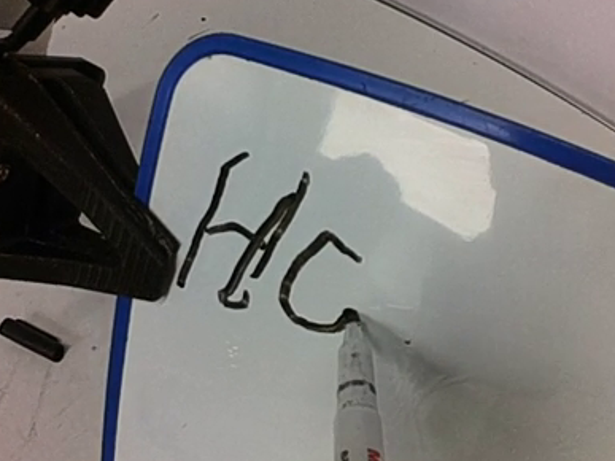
Operator: I'd like the distance from the camera to the spot at pixel (x=347, y=398).
Robot: 0.113 m
Operator: is the marker located at (x=356, y=398) more distant from the lens than the letters located at (x=259, y=255)
Robot: nope
Operator: Judge whether the whiteboard located at (x=579, y=374) lies more than 0.087 m away from the camera.
Robot: yep
Operator: Which of these two is further from the camera: the spot at pixel (x=450, y=414), the spot at pixel (x=11, y=255)?
Robot: the spot at pixel (x=11, y=255)
Operator: Is the gap between the camera and the spot at pixel (x=479, y=364) smaller than 0.06 m?
Robot: nope
Operator: Please compare the spot at pixel (x=61, y=209) and the spot at pixel (x=242, y=302) and say which is nearer to the camera.
Robot: the spot at pixel (x=242, y=302)
